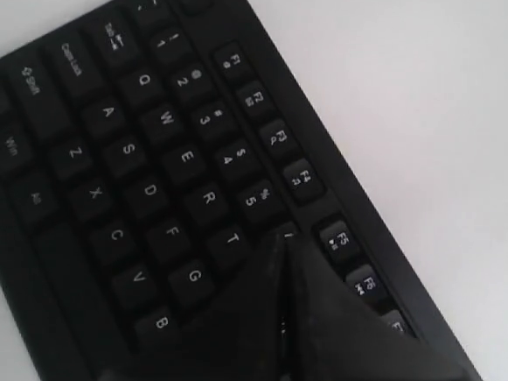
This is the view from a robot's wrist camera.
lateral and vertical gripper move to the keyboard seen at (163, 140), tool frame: 4.7cm to the left, 2.3cm up
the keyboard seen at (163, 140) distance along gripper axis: 6.6cm
